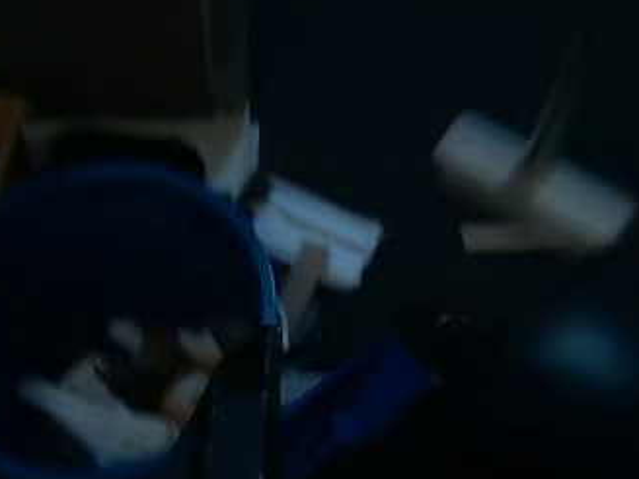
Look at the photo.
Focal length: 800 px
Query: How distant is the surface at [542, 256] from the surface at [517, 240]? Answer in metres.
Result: Approximately 0.031 m.
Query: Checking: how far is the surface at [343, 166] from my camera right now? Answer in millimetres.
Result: Roughly 885 mm from the viewpoint.
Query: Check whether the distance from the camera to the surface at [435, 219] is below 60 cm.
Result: Nope.
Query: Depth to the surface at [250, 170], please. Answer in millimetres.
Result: The depth is 876 mm.
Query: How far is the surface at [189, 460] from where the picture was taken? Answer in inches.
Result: I'd say 3.8 in.
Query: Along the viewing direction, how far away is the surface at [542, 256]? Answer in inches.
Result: That's 33.0 in.
